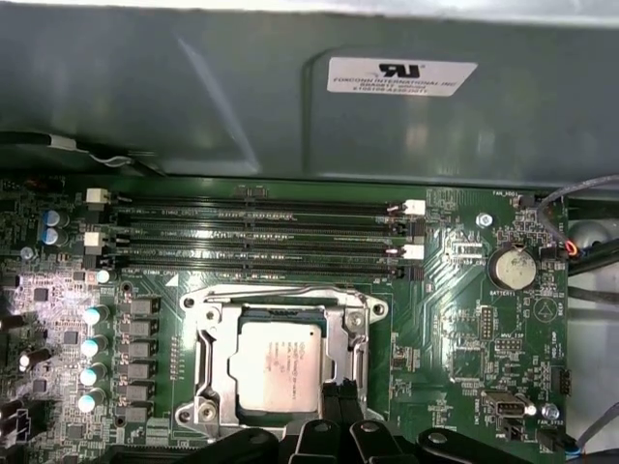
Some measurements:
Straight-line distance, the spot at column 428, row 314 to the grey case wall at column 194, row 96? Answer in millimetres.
Approximately 148 mm.

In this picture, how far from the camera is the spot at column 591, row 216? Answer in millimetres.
Approximately 209 mm.

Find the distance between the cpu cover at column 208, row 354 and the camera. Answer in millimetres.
Approximately 184 mm.

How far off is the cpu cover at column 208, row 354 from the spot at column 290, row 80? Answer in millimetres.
Approximately 141 mm.

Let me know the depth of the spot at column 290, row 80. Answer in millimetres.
Approximately 88 mm.

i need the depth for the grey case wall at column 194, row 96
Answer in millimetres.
Approximately 102 mm.

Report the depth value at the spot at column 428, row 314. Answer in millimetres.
Approximately 191 mm.

